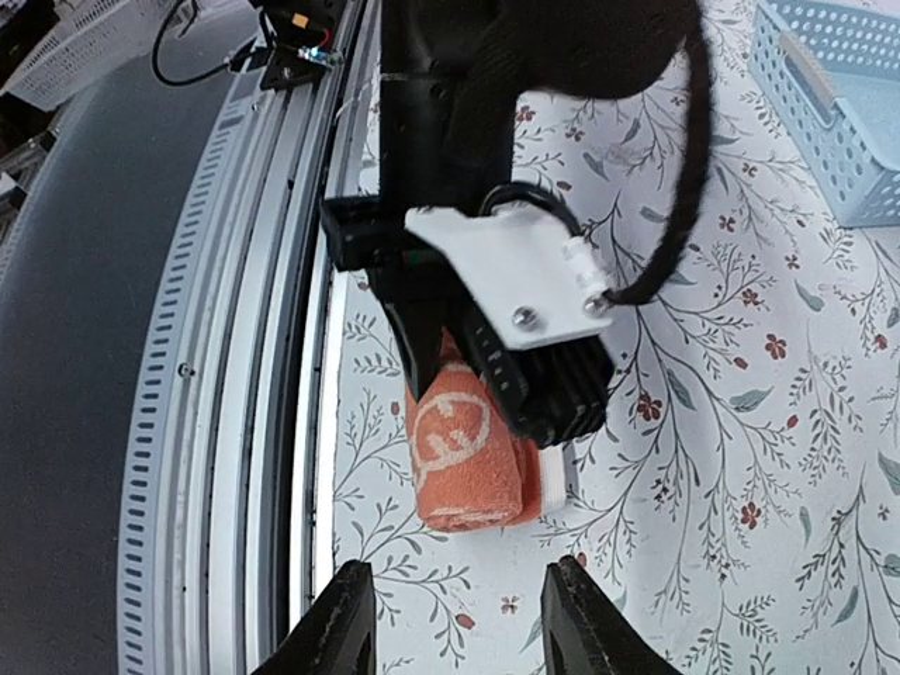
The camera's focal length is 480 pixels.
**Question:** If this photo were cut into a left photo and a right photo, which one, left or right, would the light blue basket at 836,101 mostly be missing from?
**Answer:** left

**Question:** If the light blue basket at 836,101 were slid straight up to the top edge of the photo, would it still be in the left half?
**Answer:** no

